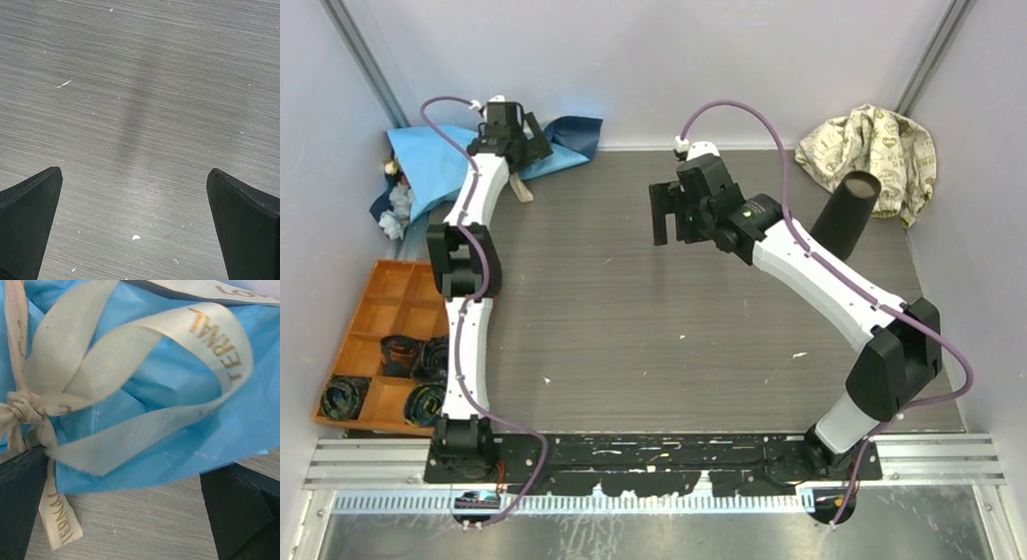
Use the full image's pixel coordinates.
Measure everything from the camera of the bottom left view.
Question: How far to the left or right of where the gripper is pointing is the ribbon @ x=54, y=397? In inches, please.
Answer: left: 1.2

